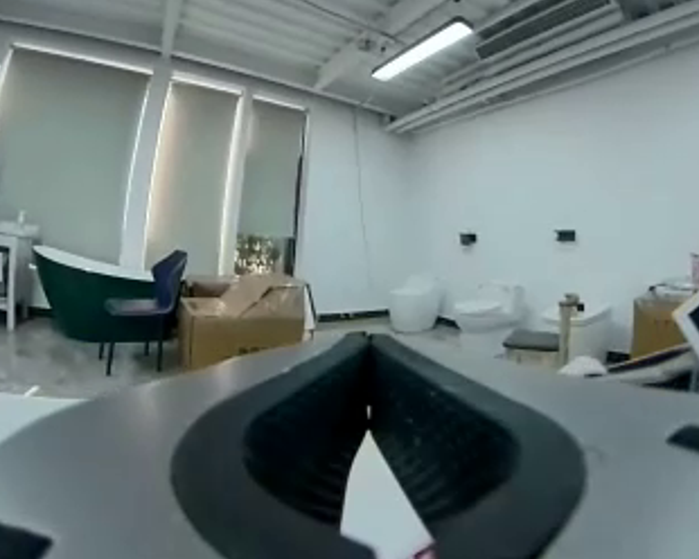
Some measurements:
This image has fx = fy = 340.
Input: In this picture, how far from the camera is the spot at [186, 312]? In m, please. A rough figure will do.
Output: It's 2.27 metres away.
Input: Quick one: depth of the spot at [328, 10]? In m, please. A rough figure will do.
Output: Roughly 2.09 metres.
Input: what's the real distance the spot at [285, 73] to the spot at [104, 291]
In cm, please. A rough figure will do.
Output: roughly 285 centimetres
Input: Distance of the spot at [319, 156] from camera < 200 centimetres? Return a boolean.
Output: False
